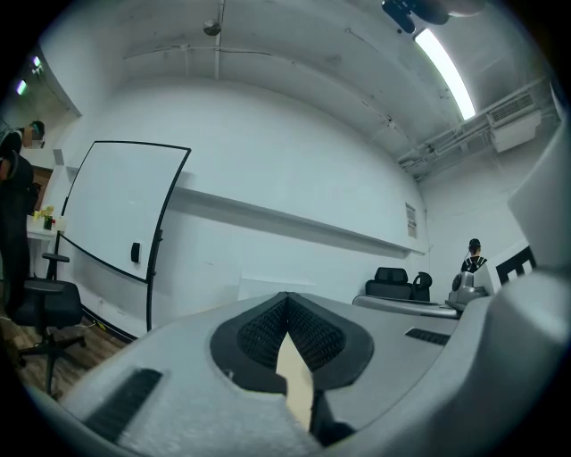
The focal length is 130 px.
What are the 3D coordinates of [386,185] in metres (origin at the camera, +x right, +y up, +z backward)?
(1.480, 0.604, -1.643)

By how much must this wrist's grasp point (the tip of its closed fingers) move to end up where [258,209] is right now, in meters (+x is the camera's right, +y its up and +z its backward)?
(-0.226, 0.194, -0.962)

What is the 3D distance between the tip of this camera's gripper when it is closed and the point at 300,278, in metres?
1.123

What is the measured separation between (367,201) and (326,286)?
1.053 meters

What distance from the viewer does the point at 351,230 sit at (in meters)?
1.236

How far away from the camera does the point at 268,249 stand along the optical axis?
1116mm

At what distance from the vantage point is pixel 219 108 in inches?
41.16

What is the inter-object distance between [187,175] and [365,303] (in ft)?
3.959

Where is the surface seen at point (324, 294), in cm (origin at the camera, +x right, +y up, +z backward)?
(37.6, -65.9, -118.4)

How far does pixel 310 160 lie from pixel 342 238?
87.9 cm

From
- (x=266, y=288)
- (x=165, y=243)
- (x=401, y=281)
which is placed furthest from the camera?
(x=401, y=281)

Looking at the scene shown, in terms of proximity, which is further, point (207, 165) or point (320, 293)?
point (320, 293)

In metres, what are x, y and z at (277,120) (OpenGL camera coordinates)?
(-0.078, 1.158, -1.235)

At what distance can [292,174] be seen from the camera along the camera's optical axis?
1138mm

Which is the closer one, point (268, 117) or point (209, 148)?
point (209, 148)

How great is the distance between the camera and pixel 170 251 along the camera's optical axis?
0.869 meters

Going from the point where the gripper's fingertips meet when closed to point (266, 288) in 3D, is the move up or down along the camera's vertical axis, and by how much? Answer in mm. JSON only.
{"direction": "down", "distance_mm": 268}

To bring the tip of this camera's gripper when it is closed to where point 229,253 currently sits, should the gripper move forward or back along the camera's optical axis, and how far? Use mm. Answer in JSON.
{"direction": "forward", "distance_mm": 905}

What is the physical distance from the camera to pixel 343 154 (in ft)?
4.706

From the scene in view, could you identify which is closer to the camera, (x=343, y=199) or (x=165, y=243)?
(x=165, y=243)

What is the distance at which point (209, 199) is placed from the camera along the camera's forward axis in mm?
1019

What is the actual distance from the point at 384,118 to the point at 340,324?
229.7 centimetres

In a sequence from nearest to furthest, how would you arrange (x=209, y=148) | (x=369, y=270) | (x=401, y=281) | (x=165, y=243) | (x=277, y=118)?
(x=165, y=243) < (x=209, y=148) < (x=401, y=281) < (x=277, y=118) < (x=369, y=270)

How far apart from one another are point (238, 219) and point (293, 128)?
1.140 meters

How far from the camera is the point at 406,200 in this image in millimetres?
1798

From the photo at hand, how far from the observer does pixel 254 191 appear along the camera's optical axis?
1002 mm

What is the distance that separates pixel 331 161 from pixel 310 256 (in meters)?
1.037
